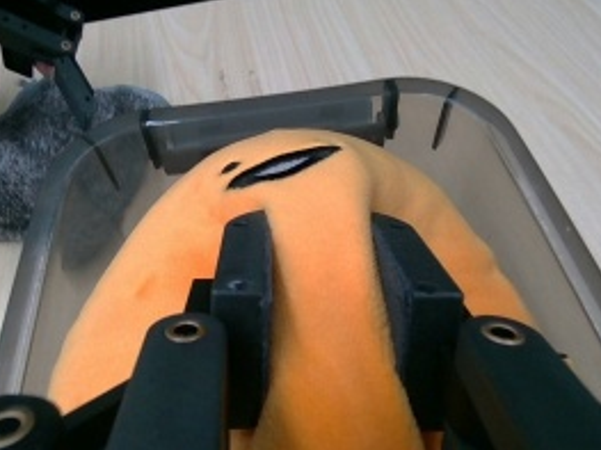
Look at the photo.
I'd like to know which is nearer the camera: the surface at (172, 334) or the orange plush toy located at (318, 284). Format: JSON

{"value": "surface at (172, 334)"}

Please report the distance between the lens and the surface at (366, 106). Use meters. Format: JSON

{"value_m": 0.192}

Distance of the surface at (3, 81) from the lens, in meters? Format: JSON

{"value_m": 0.404}

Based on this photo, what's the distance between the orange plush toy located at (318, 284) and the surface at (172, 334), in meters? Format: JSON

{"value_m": 0.030}

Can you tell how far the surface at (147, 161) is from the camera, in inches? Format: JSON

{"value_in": 7.5}

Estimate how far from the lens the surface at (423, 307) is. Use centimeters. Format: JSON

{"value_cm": 7.7}

